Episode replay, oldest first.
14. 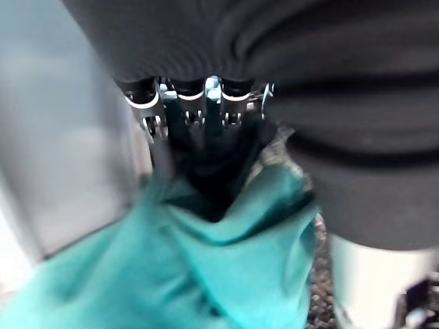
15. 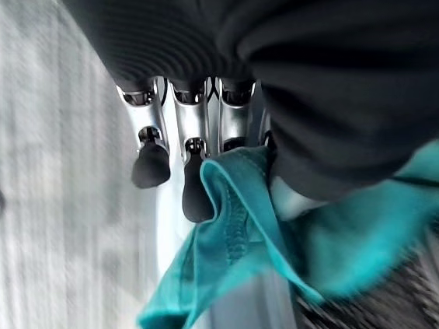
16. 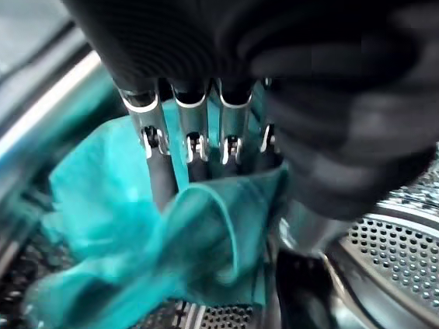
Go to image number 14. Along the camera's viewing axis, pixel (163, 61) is 0.082 m out.
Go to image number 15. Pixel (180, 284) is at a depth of 0.114 m.
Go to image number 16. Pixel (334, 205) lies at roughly 0.064 m from the camera.
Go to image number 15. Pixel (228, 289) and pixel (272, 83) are 0.084 m apart.
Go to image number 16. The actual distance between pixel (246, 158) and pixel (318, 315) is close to 0.082 m.
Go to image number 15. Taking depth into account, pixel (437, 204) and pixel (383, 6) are 0.123 m apart.
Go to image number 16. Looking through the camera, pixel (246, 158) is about 0.133 m away.
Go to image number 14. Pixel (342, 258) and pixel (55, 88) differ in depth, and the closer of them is pixel (342, 258).
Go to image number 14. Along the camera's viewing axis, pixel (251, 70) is 0.073 m out.
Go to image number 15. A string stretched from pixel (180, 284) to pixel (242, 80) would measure 0.098 m.
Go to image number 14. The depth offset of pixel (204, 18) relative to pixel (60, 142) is -0.058 m.
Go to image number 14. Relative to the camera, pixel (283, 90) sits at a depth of 0.065 m.
